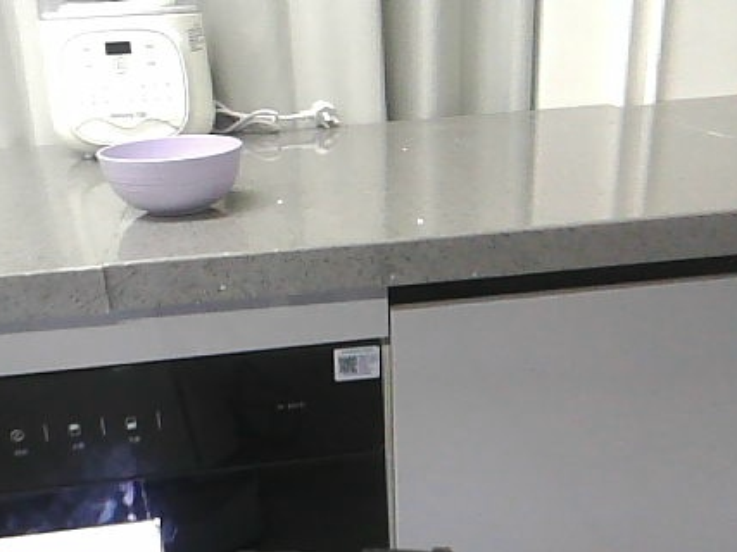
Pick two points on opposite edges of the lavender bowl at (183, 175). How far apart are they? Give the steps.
Physical size ≈ 11.6 cm
Opposite edges: (104, 175), (235, 175)
Size in pixels = 235 - 104 = 131 px
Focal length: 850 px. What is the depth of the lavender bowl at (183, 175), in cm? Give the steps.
Depth = focal length * physical size / size in pixels = 850 * 11.6 / 131 = 75.3 cm
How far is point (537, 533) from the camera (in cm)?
84.3
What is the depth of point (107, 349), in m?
0.71
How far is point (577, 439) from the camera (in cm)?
80.3
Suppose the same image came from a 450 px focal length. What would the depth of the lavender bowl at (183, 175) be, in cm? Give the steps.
Depth = focal length * physical size / size in pixels = 450 * 11.6 / 131 = 39.8 cm
